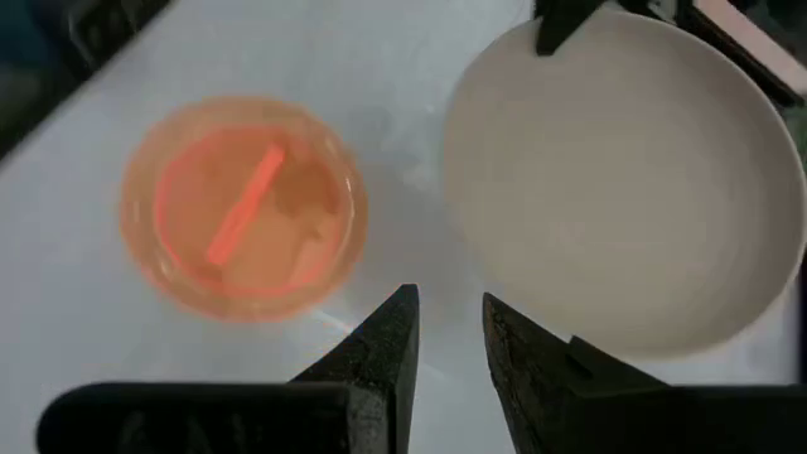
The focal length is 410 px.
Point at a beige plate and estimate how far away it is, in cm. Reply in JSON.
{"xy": [626, 178], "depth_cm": 24.7}
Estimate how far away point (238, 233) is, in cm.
27.5
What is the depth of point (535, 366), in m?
0.071
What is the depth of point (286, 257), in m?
0.283
